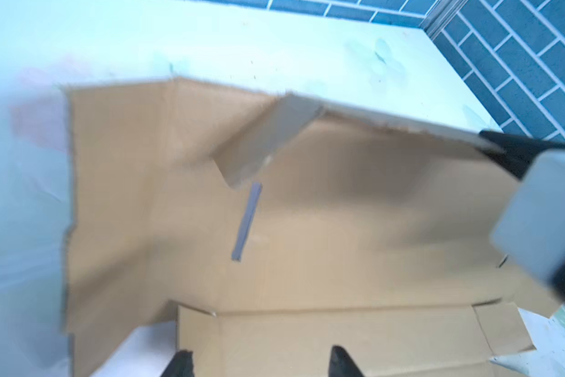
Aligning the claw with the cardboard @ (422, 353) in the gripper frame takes 14.2 cm right and 14.7 cm down.
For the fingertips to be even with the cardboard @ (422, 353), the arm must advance 10.8 cm.
